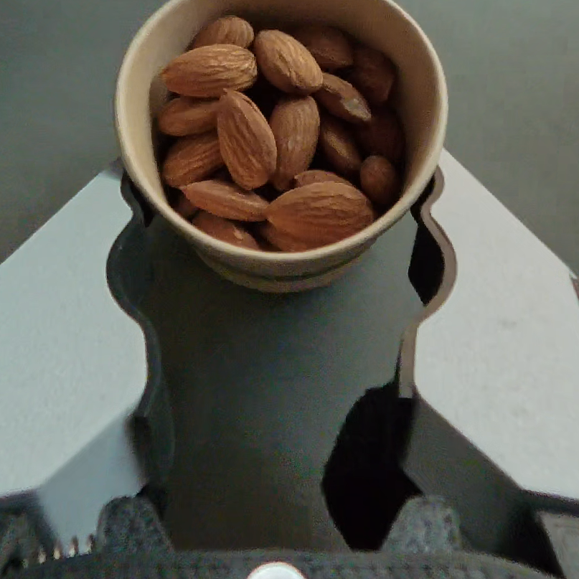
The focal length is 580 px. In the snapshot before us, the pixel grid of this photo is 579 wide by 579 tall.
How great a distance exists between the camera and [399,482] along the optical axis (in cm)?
15.5

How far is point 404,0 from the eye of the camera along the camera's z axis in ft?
0.598

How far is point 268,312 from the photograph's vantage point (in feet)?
0.539

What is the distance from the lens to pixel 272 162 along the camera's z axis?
0.424ft
